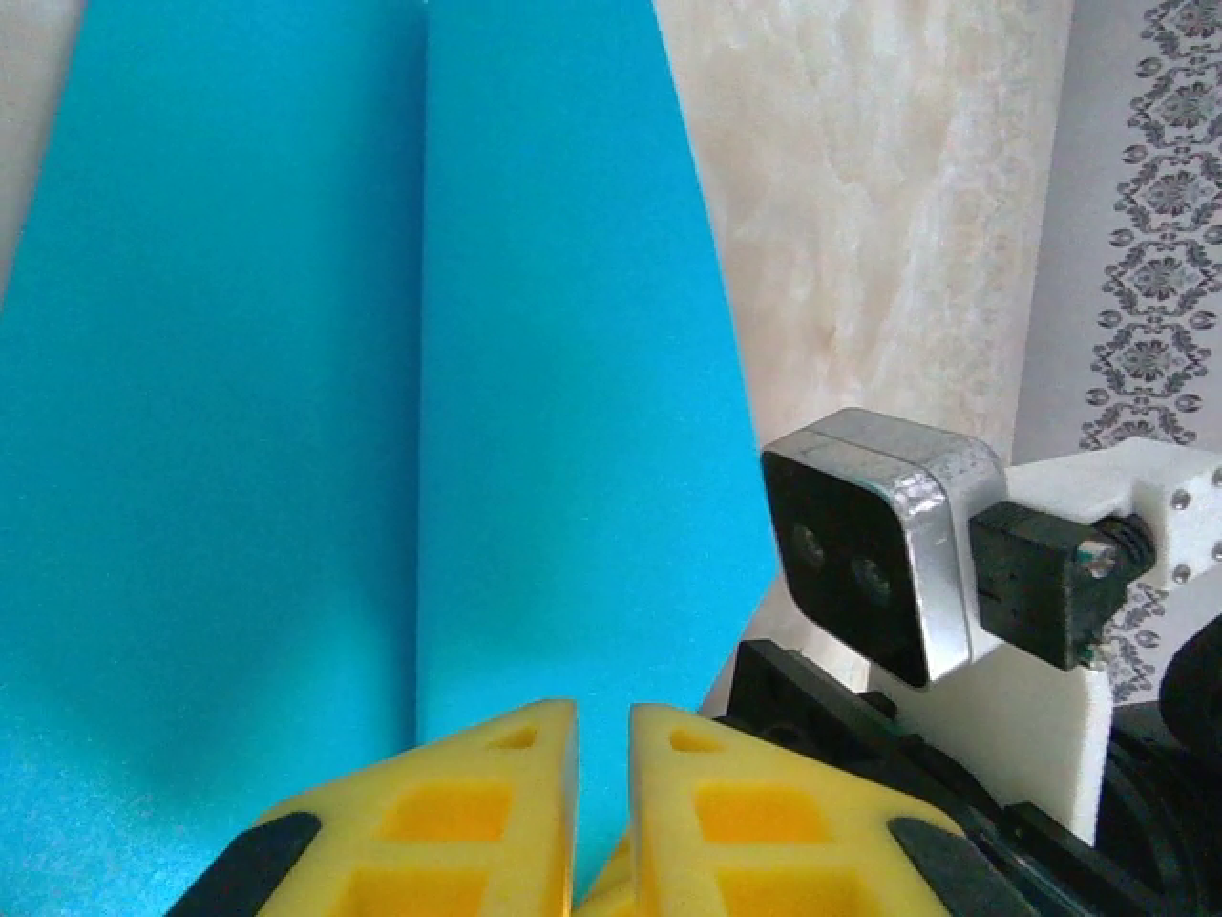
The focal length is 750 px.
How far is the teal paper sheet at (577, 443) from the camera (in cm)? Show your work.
Physical size ~ 4.0 cm
Edge pixels: (422, 443), (753, 443)
Size in pixels = 753 - 422 = 331 px
Distance = focal length * physical size / size in pixels = 750 * 4.0 / 331 = 9.1 cm
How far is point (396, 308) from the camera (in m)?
0.098
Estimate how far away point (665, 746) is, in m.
0.077
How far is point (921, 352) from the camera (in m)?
0.316
